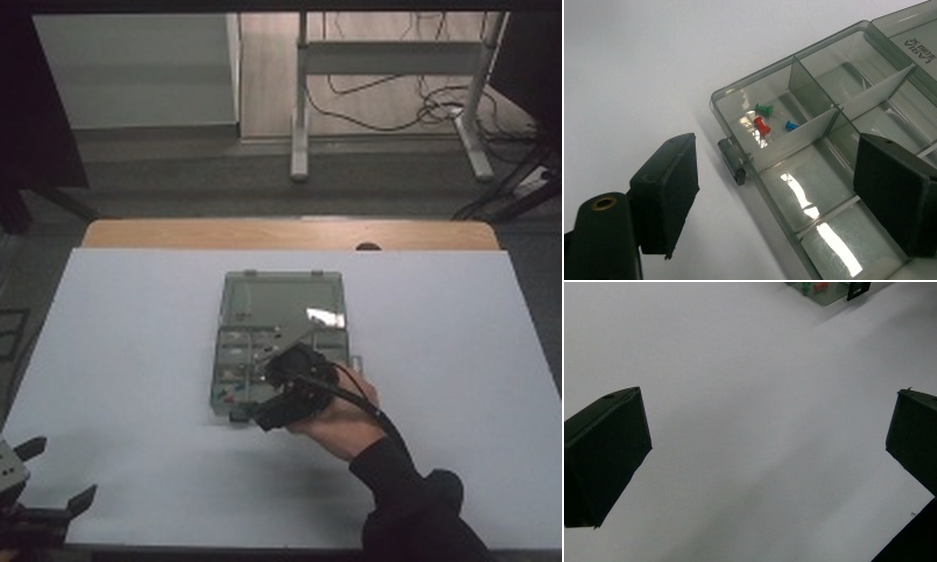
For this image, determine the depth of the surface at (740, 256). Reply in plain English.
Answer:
Maybe 158 mm.
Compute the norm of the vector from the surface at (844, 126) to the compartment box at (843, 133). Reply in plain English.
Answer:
Close to 8 mm.
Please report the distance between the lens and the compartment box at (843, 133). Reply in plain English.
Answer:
Somewhere near 161 mm.
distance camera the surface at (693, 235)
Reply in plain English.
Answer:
It's roughly 164 mm from the lens.
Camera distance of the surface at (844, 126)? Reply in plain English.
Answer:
Its depth is about 155 mm.
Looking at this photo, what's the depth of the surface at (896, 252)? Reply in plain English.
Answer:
The camera is 155 mm from the surface at (896, 252).
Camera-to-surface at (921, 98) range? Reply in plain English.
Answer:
Maybe 198 mm.
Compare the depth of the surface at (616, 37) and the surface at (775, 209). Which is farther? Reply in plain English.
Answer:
The surface at (616, 37).
